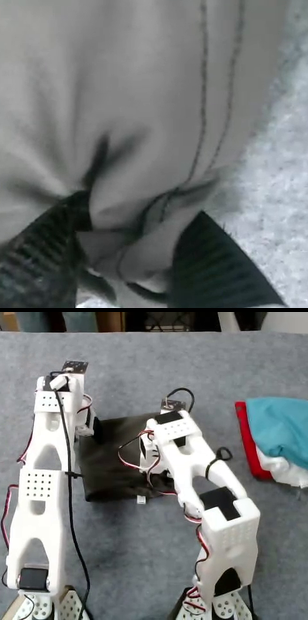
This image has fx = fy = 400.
Q: For this image, determine the depth of the dark shirt located at (x=47, y=68). In centimeters, please.
A: 11.2 centimetres
Q: How much is the distance from the dark shirt located at (x=47, y=68) to the surface at (x=115, y=48)? In centimeters, please.
A: 2.1 centimetres
Q: Please give distance of the surface at (x=204, y=229) from the surface at (x=239, y=152). In centimeters, please.
A: 3.0 centimetres
Q: Which of these two is further from the camera: the surface at (x=276, y=222), the surface at (x=204, y=229)?
A: the surface at (x=276, y=222)
Q: Measure the straight-line distance from the surface at (x=276, y=222) to the surface at (x=214, y=33). In centimeters, please.
A: 7.0 centimetres
Q: Please compare the surface at (x=214, y=33) and the surface at (x=239, y=152) and say which is nearer to the camera.
A: the surface at (x=214, y=33)
